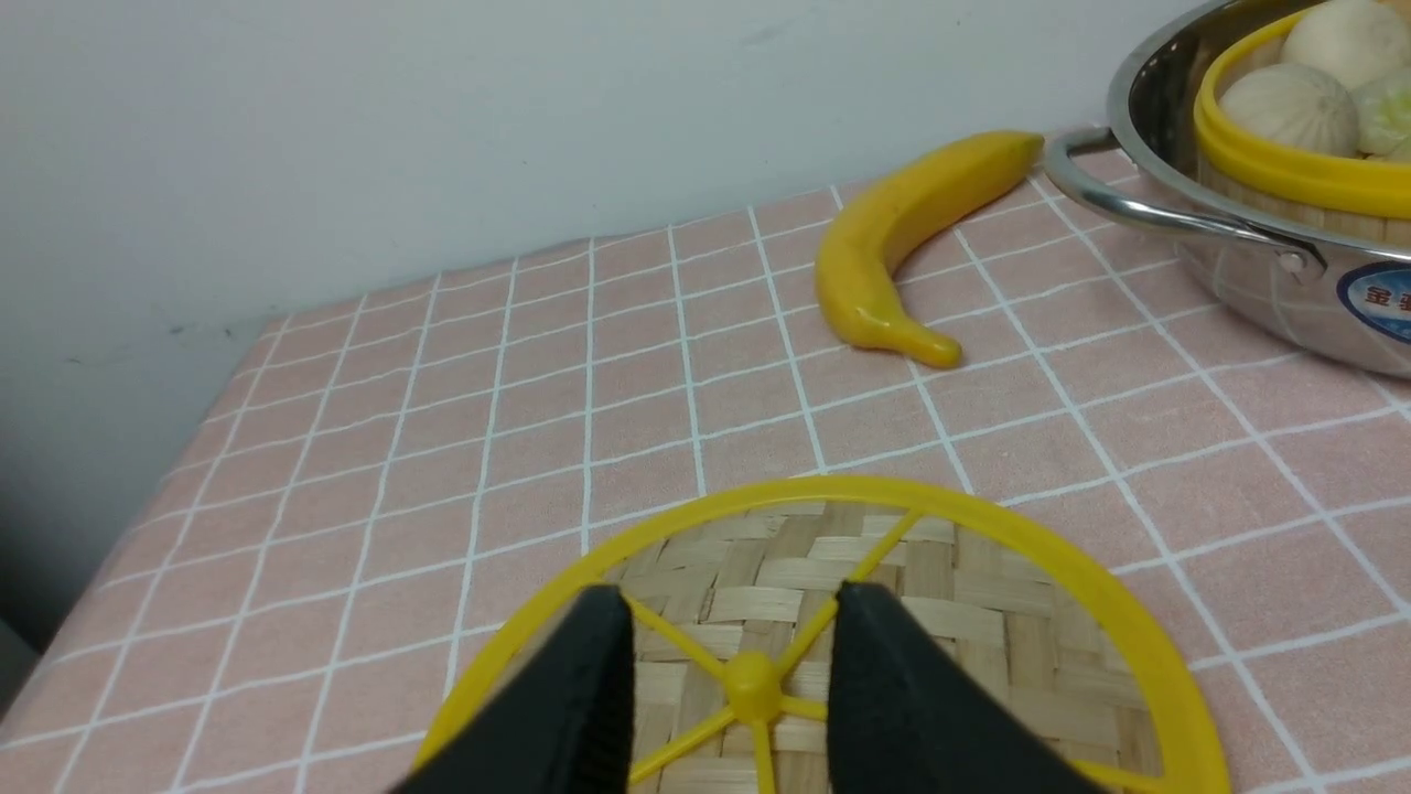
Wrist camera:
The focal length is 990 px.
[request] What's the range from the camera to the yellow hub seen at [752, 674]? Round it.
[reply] The camera is 0.26 m from the yellow hub seen at [752, 674].
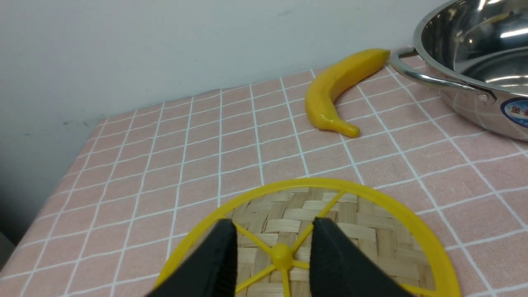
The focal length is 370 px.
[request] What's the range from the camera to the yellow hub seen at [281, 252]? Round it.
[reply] The camera is 0.26 m from the yellow hub seen at [281, 252].
